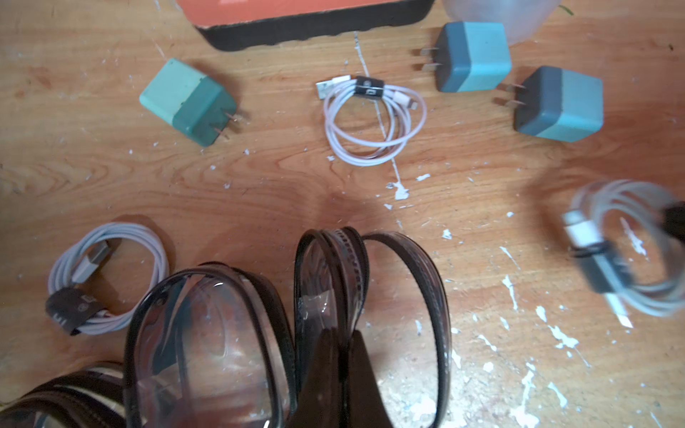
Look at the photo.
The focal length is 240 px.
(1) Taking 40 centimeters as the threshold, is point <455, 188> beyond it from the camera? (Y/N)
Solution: N
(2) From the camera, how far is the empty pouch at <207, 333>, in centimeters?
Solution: Approximately 15 centimeters.
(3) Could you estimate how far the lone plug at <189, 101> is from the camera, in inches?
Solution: Looks like 6 inches.
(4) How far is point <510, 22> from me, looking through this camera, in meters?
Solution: Looks like 0.19 meters.
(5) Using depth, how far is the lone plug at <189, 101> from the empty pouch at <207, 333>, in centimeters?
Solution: Roughly 14 centimeters in a straight line.
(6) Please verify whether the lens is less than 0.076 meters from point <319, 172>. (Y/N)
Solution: N
